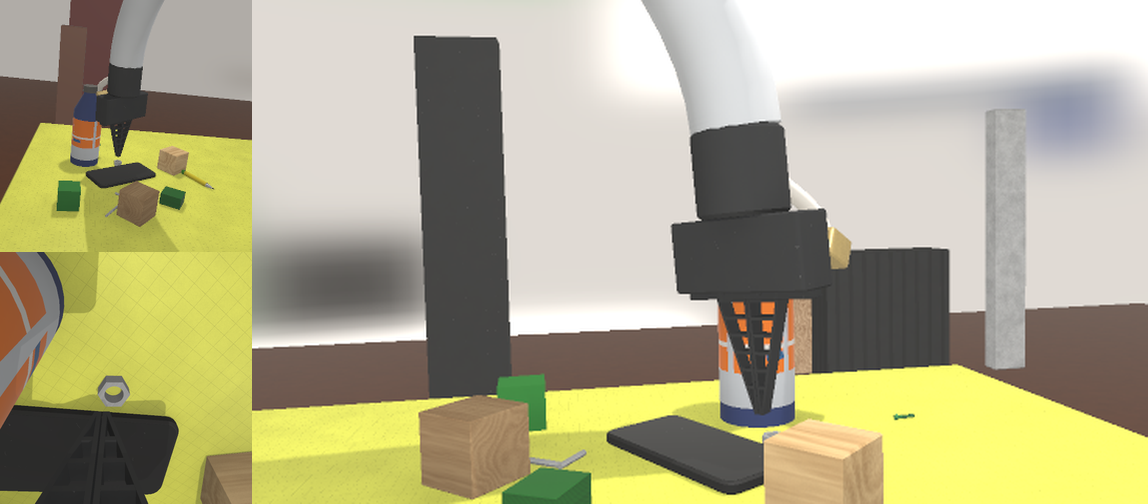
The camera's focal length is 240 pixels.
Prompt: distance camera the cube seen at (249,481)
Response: 0.156 meters

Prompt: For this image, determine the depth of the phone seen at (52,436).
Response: 0.147 meters

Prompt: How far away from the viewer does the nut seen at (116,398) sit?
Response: 0.143 meters

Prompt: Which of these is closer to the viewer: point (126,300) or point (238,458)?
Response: point (126,300)

